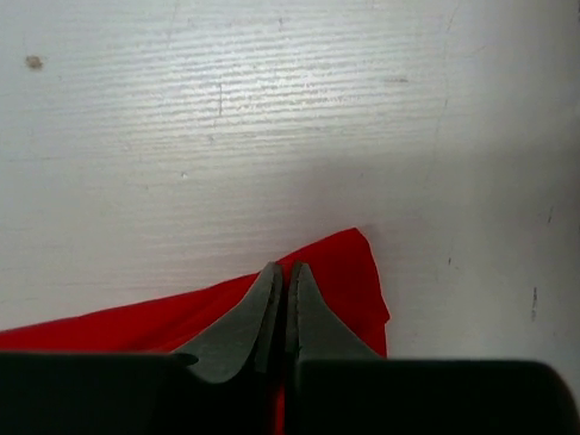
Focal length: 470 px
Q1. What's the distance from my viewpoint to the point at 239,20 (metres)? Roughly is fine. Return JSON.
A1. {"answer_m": 0.18}

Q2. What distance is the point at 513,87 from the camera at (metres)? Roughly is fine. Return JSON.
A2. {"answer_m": 0.18}

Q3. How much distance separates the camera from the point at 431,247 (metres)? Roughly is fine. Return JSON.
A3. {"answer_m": 0.19}

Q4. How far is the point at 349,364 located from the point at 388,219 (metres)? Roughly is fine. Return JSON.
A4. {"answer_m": 0.16}

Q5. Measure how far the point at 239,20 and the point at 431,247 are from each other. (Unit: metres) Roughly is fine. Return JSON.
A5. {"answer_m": 0.12}

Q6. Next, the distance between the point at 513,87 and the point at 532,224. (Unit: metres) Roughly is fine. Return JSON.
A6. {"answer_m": 0.06}

